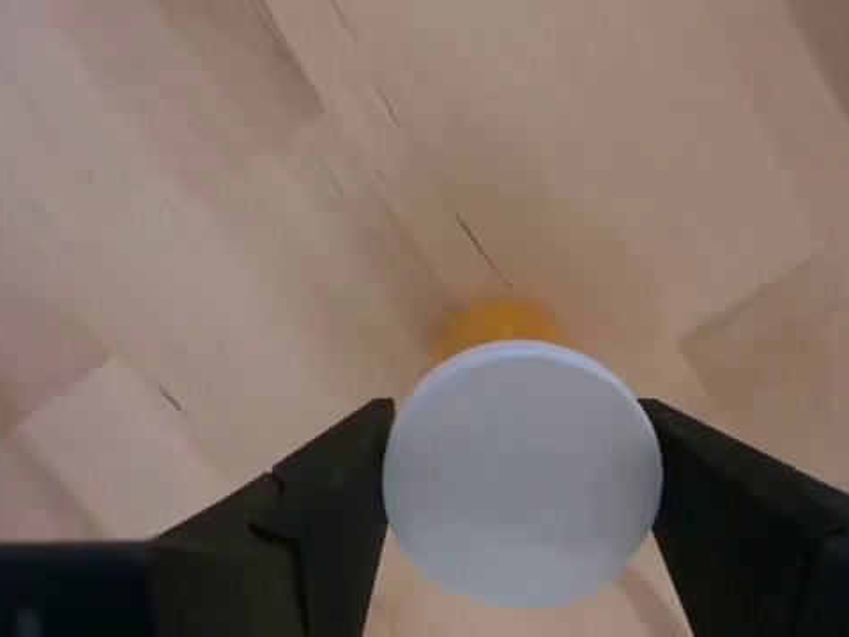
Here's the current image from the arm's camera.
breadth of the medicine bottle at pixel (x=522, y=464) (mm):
44
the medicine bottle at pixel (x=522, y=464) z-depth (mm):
87
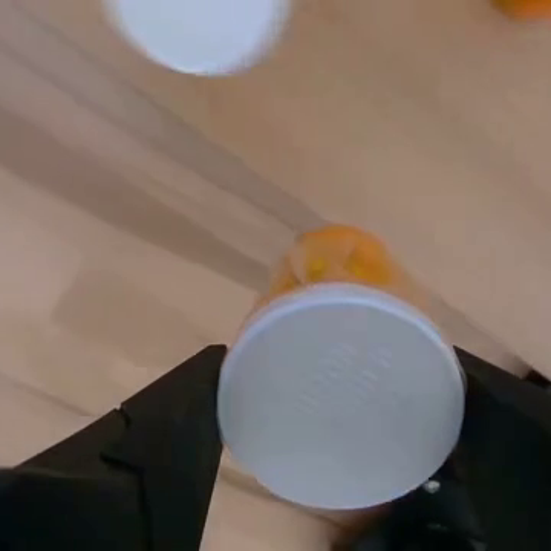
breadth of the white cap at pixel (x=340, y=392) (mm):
44
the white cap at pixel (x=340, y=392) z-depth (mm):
89
